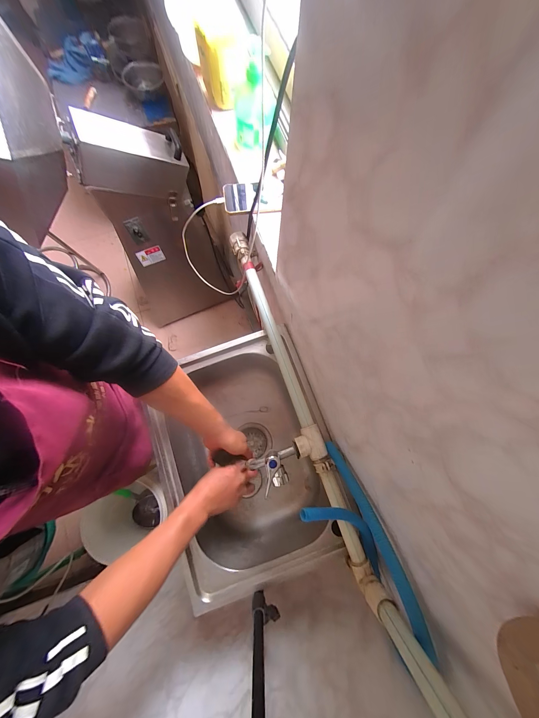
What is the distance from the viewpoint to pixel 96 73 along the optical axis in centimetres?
112.6

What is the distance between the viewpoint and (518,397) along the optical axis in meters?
0.118

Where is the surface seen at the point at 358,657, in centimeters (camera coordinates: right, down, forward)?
(14.6, 49.0, 41.6)

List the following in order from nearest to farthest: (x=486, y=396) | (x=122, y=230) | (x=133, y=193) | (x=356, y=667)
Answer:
(x=486, y=396), (x=356, y=667), (x=133, y=193), (x=122, y=230)

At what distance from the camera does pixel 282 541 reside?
533 mm

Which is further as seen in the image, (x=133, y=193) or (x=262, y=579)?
(x=133, y=193)

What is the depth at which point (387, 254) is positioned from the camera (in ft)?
0.564

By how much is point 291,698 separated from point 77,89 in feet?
6.964

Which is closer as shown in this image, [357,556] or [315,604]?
[357,556]

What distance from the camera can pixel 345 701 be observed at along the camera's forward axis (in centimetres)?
36.3

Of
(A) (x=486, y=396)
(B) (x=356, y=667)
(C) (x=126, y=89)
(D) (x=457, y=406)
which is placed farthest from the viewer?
(C) (x=126, y=89)

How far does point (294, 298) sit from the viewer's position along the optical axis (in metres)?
0.435

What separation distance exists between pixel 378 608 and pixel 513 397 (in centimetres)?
41.1

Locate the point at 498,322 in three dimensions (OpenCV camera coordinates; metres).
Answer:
(0.104, -0.017, 0.115)

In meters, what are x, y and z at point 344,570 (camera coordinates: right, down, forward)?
(0.185, 0.523, 0.627)

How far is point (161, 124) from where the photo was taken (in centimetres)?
110.7

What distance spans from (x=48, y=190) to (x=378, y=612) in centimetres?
109.6

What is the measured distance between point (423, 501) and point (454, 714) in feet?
0.615

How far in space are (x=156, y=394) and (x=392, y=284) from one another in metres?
0.393

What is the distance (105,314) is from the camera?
30.8cm

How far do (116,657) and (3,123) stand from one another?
44.83 inches

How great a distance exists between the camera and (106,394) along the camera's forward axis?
1.557 feet
